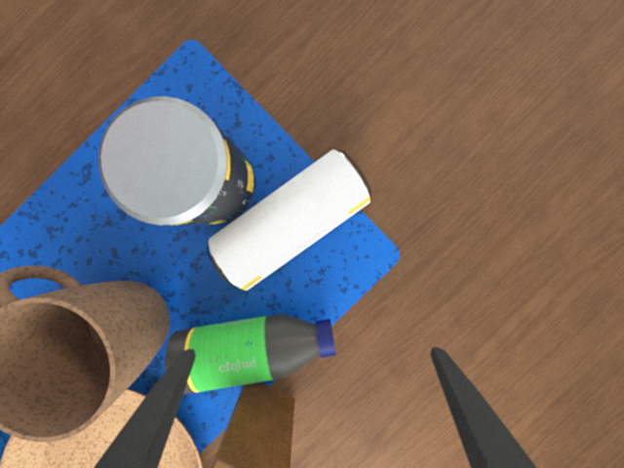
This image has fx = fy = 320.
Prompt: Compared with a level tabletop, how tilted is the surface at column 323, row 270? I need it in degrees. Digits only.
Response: 0

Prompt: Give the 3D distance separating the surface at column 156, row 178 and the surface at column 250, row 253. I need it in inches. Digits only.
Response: 3.4

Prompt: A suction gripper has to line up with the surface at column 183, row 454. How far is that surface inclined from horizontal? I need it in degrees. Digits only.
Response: 21

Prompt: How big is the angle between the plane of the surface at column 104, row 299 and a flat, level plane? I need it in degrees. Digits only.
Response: 88

